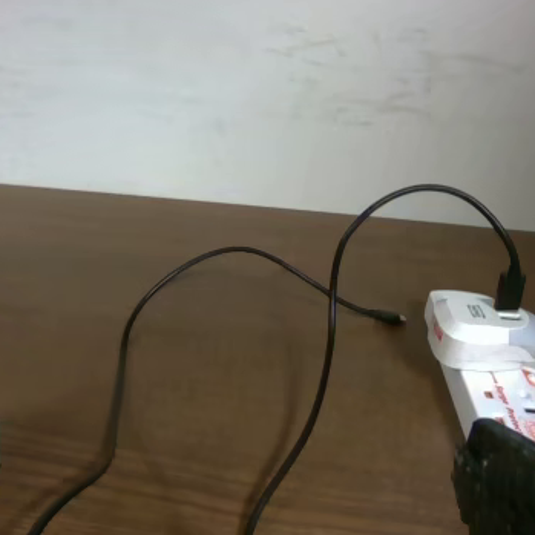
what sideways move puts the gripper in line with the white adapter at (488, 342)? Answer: Right by 0.170 m.
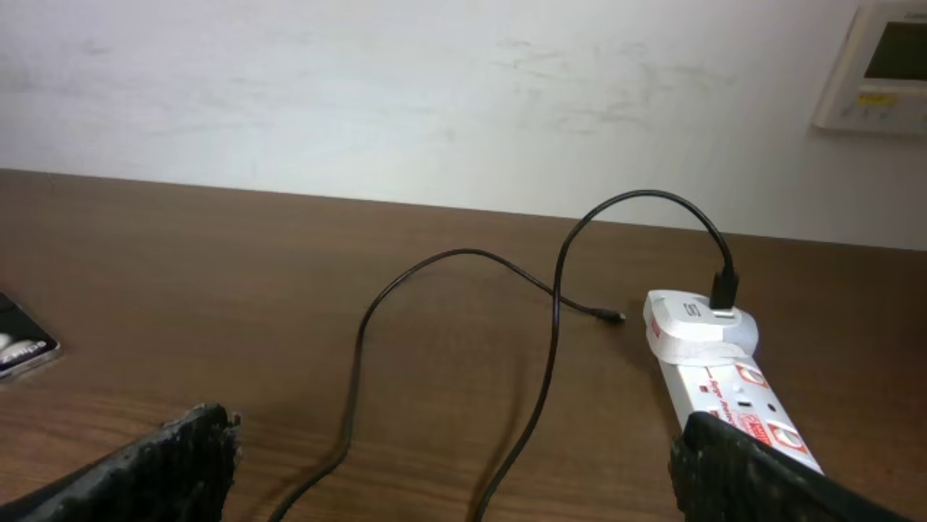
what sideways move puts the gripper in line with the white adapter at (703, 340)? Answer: Right by 0.170 m.
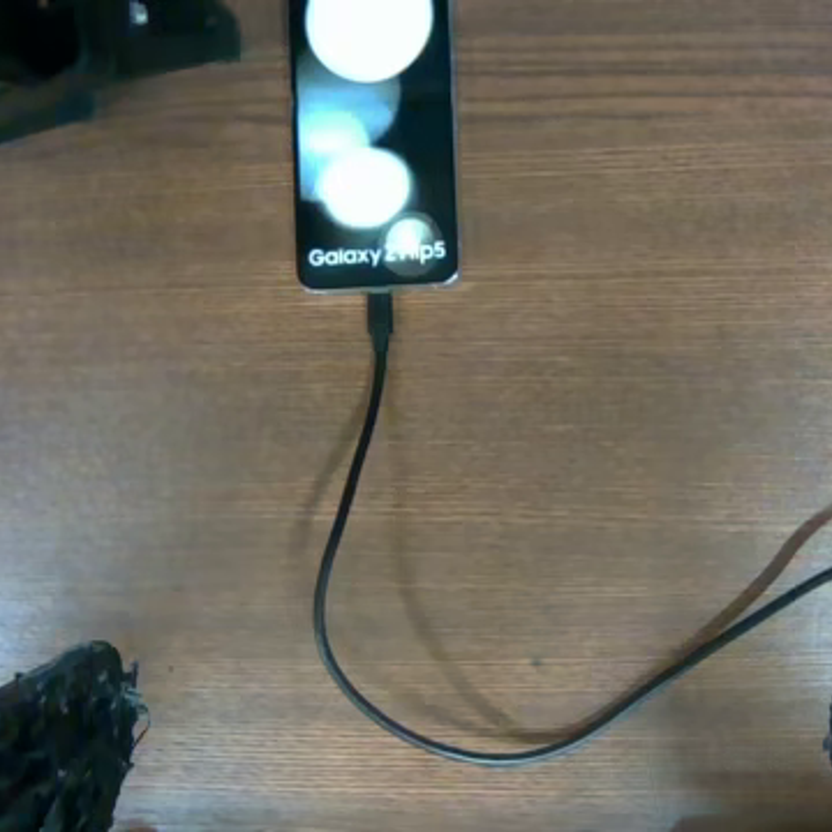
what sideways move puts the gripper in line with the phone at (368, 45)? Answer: Left by 0.057 m.
